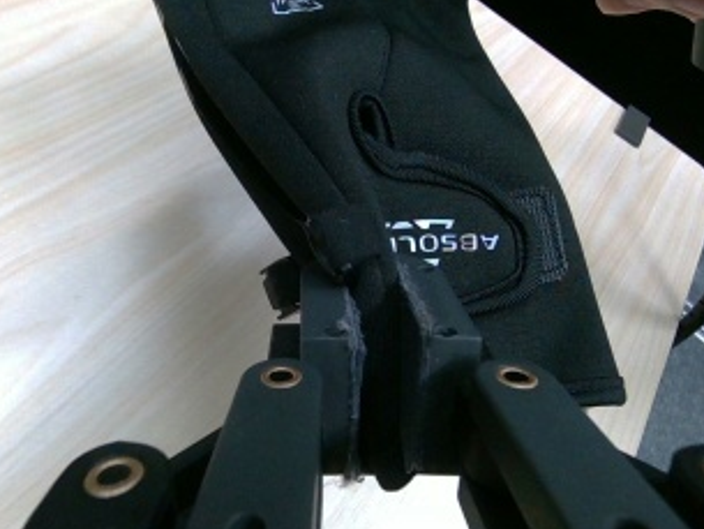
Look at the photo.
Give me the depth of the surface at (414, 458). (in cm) Approximately 8.1cm.
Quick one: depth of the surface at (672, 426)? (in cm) Depth: 115.7cm.
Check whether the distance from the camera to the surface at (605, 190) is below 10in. Nope
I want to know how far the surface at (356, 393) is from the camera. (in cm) I'd say 8.0cm.
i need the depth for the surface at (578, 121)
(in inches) Estimated at 15.2in.
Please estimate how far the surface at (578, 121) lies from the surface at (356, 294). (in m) Roughly 0.359m.
